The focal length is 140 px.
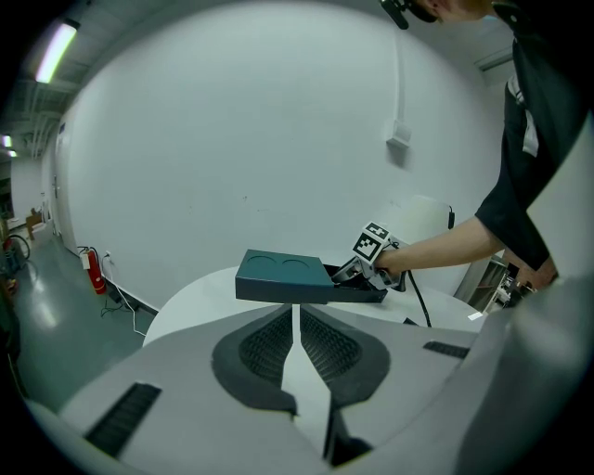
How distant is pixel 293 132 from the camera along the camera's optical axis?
0.421 m

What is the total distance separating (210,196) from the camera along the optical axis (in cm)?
49.3

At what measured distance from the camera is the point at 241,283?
310 mm

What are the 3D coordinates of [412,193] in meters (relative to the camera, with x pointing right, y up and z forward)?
(0.495, 0.186, 0.478)

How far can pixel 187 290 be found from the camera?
11.72 inches

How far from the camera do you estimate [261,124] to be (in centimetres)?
41.0

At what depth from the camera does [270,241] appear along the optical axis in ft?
1.811

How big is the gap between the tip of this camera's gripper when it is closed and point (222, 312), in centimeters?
26.8

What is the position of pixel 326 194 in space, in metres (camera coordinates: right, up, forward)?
(0.112, 0.157, 0.492)

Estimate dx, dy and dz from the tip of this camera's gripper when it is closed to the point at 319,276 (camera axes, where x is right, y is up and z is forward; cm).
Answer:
(5.8, -5.6, 26.2)

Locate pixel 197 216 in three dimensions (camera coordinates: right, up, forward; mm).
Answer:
(-415, 87, 518)

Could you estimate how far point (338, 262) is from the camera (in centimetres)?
58.0

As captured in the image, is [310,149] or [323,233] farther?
[323,233]

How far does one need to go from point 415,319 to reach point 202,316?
586 millimetres

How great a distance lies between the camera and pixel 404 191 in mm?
478

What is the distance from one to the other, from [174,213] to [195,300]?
457 mm

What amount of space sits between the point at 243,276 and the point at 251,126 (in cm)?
49.9

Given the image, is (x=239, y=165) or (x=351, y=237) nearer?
(x=239, y=165)

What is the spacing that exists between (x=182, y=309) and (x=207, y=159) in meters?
0.513

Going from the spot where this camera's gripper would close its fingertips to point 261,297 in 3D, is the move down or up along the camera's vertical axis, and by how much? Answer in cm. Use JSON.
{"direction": "down", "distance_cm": 9.8}

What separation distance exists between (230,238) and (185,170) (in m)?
0.350

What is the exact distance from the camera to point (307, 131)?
41.9 cm

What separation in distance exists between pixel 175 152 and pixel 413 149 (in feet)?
3.240

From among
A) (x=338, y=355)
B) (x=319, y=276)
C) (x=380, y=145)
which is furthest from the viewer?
(x=380, y=145)

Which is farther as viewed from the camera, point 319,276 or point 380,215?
point 380,215

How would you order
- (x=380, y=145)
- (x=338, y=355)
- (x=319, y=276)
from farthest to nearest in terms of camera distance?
(x=380, y=145) > (x=319, y=276) > (x=338, y=355)

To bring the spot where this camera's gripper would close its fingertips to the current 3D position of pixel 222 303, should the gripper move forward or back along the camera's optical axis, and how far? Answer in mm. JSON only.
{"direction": "forward", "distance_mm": 187}
